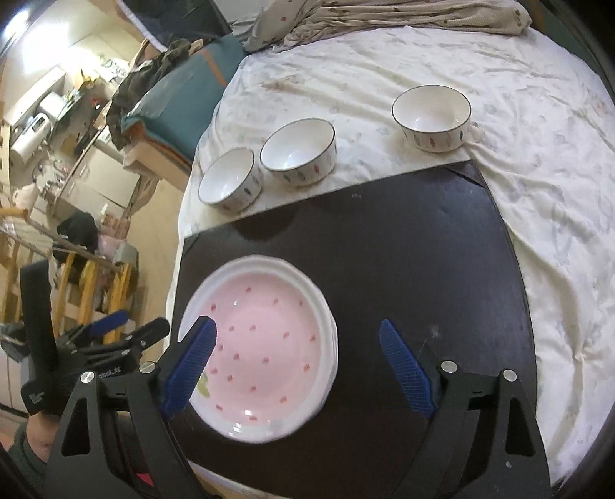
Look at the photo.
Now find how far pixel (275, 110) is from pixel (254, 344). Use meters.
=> about 0.46 m
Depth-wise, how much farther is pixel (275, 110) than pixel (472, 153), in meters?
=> about 0.22 m
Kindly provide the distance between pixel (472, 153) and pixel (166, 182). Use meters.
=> about 2.05 m
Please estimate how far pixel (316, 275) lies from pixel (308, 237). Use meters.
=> about 0.05 m
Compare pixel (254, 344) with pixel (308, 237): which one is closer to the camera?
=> pixel (254, 344)
